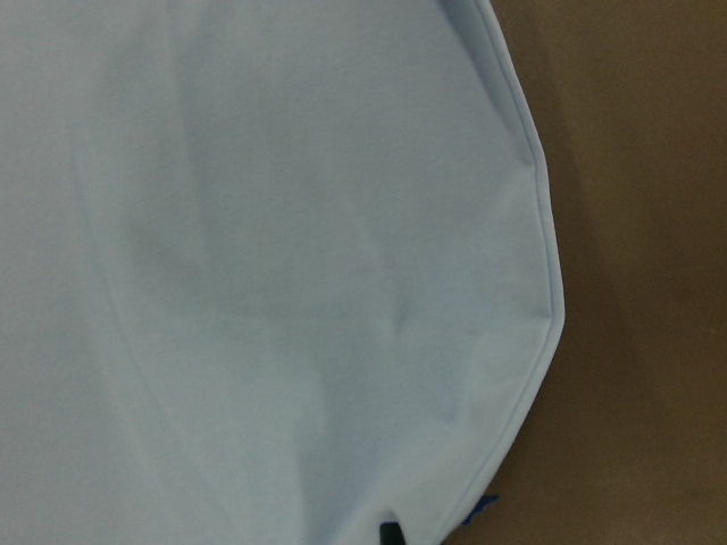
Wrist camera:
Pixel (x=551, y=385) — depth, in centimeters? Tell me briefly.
The camera sees pixel (x=551, y=385) at a depth of 20.3 cm.
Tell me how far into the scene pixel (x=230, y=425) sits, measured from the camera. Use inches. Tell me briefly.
Pixel (x=230, y=425) has a depth from the camera of 8.6 in.
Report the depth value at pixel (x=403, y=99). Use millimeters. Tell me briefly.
The z-distance from the camera to pixel (x=403, y=99) is 212 mm.
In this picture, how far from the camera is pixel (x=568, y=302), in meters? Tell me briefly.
The camera sees pixel (x=568, y=302) at a depth of 0.203 m.
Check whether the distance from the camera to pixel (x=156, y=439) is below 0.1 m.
No
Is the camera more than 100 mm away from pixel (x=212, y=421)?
Yes
